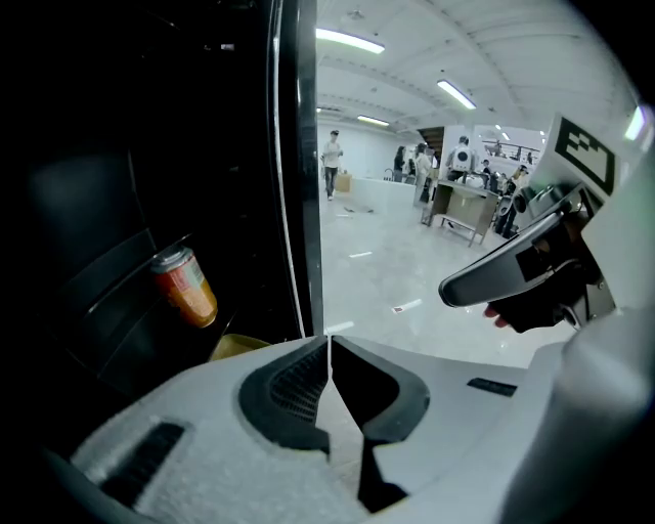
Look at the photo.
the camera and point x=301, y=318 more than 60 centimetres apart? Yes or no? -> no
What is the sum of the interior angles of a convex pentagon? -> The interior angles of a convex pentagon sum to 540 degrees.
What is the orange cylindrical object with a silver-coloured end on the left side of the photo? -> A drink can
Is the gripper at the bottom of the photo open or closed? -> Slightly open
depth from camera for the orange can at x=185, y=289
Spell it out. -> fifteen centimetres
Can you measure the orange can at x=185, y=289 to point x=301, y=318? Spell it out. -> twenty-five centimetres
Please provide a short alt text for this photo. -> A robot's gripper is positioned beside a dark compartment, with people standing in a bright white room beyond.
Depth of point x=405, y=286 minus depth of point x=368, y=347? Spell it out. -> ninety centimetres
